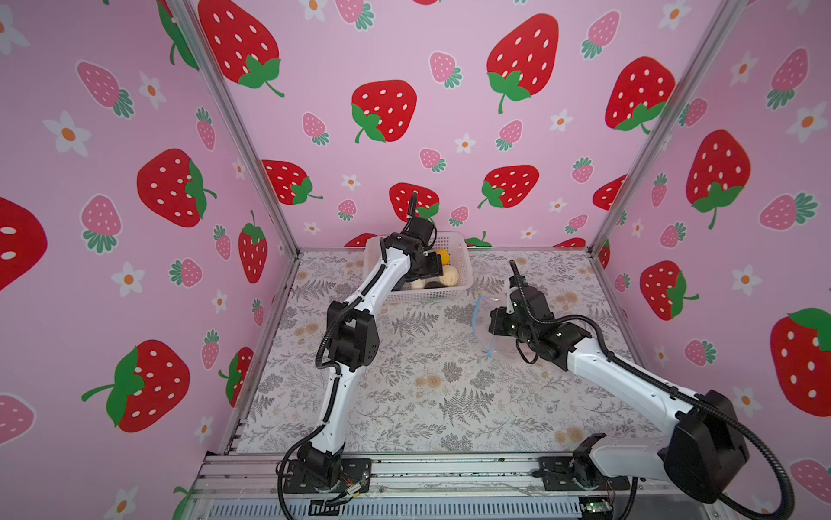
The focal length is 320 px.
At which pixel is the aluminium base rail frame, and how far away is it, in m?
(229, 486), 0.744 m
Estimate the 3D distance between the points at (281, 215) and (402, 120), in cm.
55.1
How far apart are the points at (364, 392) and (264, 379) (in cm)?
29.5
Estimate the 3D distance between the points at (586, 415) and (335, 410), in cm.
65.8
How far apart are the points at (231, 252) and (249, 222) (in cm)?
14.6
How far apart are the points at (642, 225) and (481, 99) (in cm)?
64.8
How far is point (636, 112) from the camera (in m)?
0.887
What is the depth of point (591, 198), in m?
1.106
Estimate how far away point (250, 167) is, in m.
0.966
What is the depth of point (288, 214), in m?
1.141
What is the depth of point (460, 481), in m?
0.752
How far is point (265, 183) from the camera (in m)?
1.016
